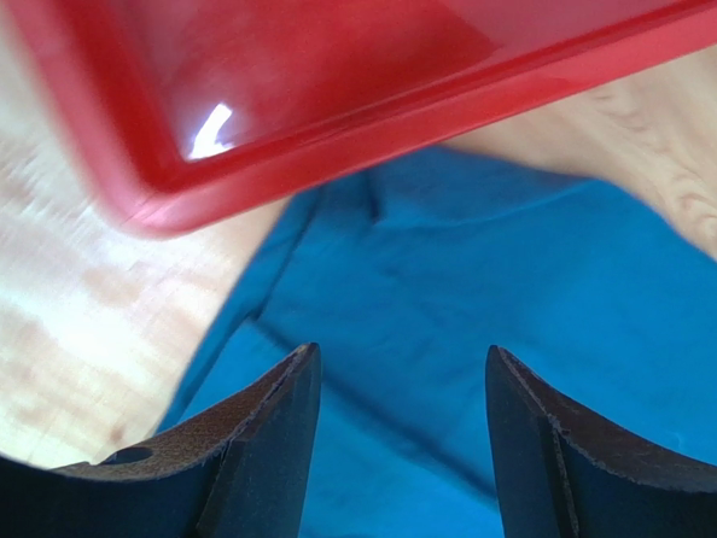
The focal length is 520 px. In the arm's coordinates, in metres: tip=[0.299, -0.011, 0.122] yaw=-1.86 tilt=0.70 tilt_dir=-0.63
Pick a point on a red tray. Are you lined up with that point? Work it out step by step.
Red tray: at (232, 99)
Where the gripper would land if lowered vertically: (341, 280)
Offset right in the image ~ -0.047 m
Offset up in the image ~ 0.084 m
Image right, in the arm's axes = (cos(yaw), sin(yaw)) = (cos(-1.86), sin(-1.86)) = (-0.285, -0.958)
Image up, in the arm's axes = (-sin(yaw), cos(yaw)) = (0.958, -0.285)
Move = offset right * image right + offset up * image up = -0.047 * (-0.285, -0.958) + 0.084 * (0.958, -0.285) = (0.094, 0.021) m
Goal = tip + move = (0.299, -0.011) + (0.094, 0.021) = (0.393, 0.010) m
Distance to move = sqrt(0.094**2 + 0.021**2) = 0.096 m
Lined up (within 0.02 m)? 0.096 >= 0.02, so no
